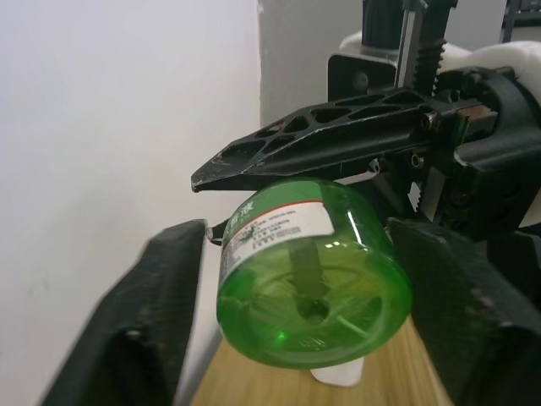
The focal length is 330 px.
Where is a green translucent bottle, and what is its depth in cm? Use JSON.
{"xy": [314, 292], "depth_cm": 7.9}
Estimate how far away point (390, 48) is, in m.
0.13
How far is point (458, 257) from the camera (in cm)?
7.0
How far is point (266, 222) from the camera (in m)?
0.08
